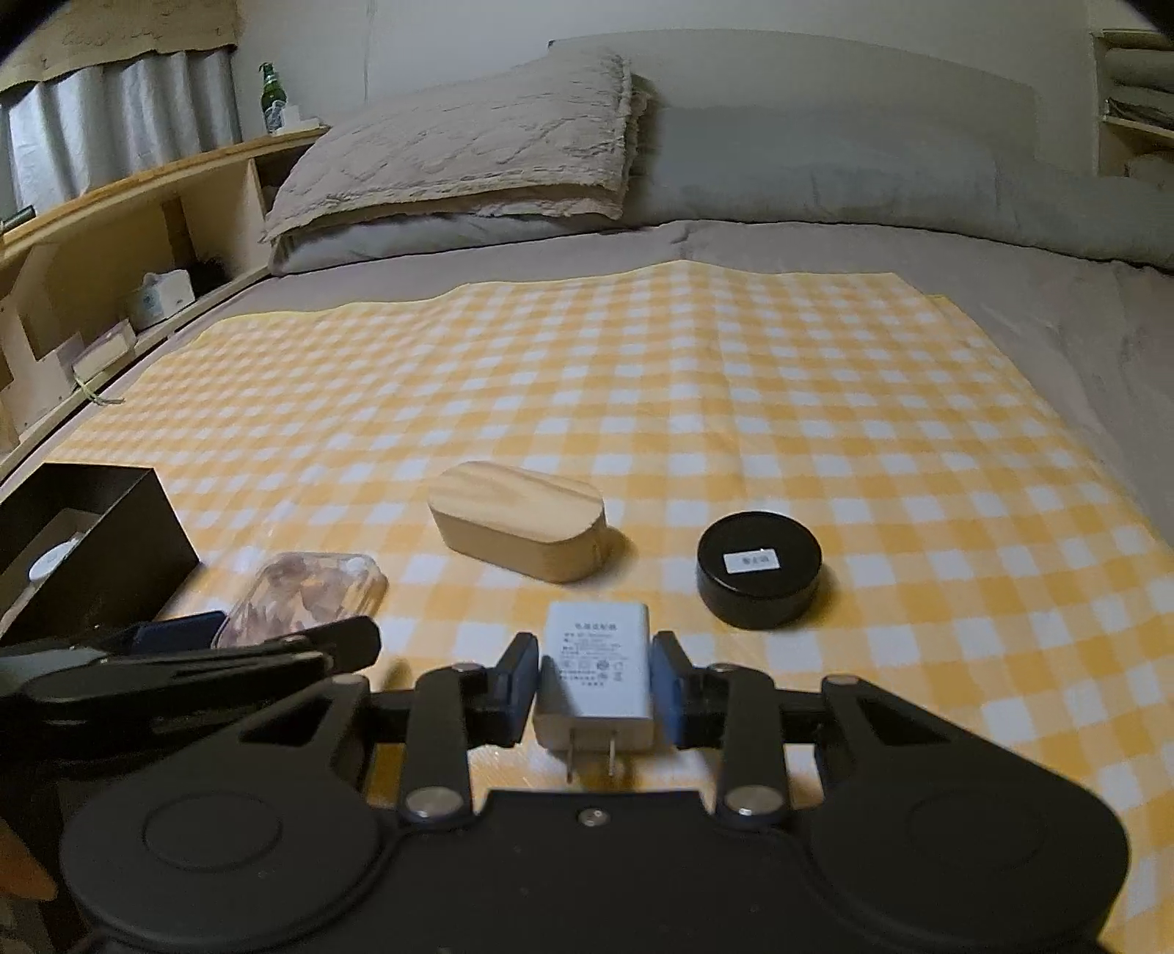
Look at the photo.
How far is the black round tin near column 760, row 566 from the white charger near column 596, row 672? Answer in mm. 88
I need the width of the wooden oval box. Answer in mm. 46
How far into the scene is the yellow checked cloth, counting from the camera? Answer in mm. 355
How far back from the lens is the white charger? Answer in mm. 136
